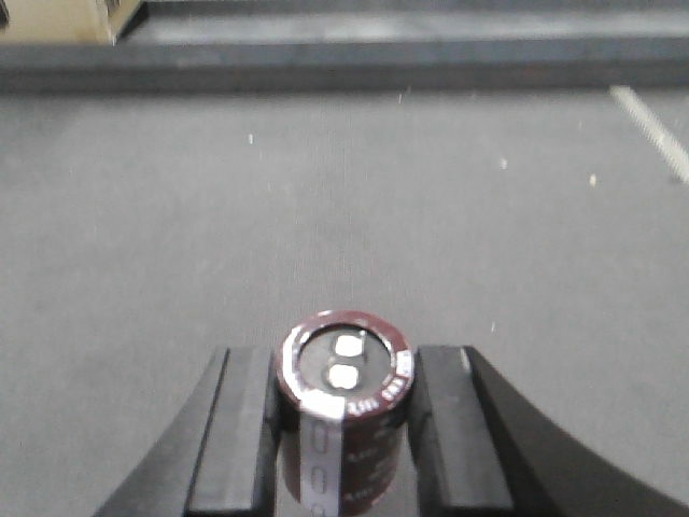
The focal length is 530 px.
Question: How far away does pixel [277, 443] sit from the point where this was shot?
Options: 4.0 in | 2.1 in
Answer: 4.0 in

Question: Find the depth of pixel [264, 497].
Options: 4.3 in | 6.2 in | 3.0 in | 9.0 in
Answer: 3.0 in

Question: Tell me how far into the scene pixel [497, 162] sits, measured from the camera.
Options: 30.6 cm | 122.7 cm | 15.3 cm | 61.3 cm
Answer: 61.3 cm

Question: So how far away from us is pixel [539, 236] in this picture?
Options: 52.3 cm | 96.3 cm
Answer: 52.3 cm

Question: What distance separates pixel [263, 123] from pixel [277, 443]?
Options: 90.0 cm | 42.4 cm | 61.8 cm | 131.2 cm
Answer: 61.8 cm

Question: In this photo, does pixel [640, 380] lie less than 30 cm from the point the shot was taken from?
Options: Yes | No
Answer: No

